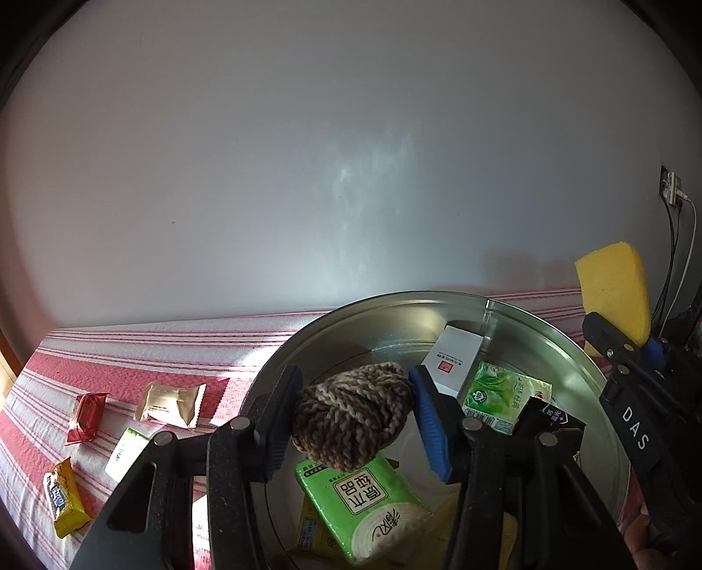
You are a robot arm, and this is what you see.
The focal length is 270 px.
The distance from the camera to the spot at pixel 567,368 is 16.8 cm.
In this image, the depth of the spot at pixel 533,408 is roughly 12.8 cm.
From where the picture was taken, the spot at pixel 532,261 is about 32.2 cm away.
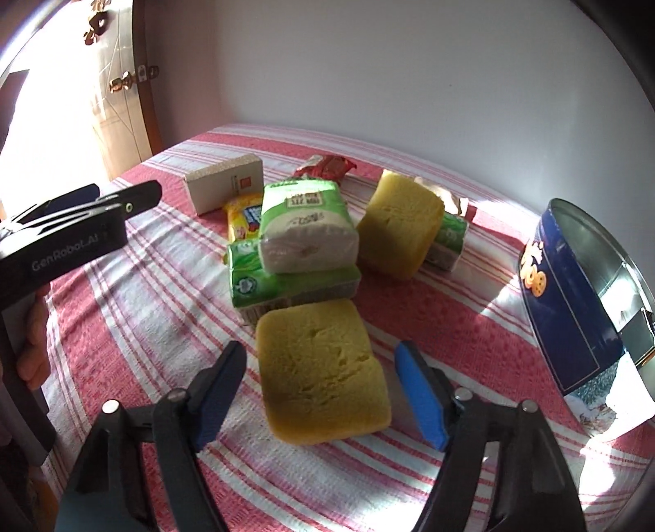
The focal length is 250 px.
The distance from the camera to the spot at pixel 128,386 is 9.8 cm.
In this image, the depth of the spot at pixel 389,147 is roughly 36.3 cm.
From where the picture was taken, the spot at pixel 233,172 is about 19.4 cm away.
